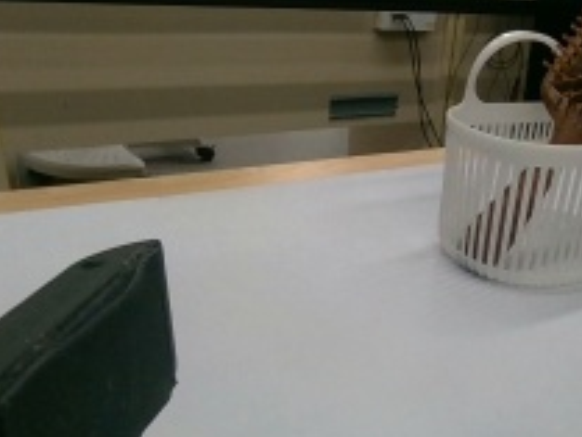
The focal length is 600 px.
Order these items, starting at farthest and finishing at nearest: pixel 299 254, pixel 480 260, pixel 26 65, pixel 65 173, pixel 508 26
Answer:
pixel 65 173, pixel 508 26, pixel 26 65, pixel 299 254, pixel 480 260

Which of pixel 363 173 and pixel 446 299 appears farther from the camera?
pixel 363 173

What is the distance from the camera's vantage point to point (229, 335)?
31.2 centimetres

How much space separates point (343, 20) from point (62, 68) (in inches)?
25.97

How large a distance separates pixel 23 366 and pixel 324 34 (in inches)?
61.11

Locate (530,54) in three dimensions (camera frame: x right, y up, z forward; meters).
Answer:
(0.642, 0.443, 1.542)

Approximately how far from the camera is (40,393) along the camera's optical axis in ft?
0.21

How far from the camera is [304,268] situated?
377 mm

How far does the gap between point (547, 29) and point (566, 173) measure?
135.4cm

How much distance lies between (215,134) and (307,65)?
29.4 cm

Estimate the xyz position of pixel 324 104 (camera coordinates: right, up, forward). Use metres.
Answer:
(0.095, 0.307, 1.633)

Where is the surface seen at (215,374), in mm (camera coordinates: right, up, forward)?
(-33, -72, 285)

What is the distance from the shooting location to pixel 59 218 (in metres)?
0.43

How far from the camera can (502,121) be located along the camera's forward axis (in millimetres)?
393

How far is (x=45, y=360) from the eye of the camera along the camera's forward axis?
0.07m

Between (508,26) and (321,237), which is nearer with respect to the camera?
(321,237)

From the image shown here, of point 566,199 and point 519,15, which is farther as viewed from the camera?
point 519,15

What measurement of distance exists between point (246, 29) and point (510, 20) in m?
0.73

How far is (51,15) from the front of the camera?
1.32m

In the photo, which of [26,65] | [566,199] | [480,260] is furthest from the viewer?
[26,65]

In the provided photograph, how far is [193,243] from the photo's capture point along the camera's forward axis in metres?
0.40

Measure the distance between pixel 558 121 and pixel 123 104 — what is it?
4.089 feet

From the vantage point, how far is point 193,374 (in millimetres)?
285
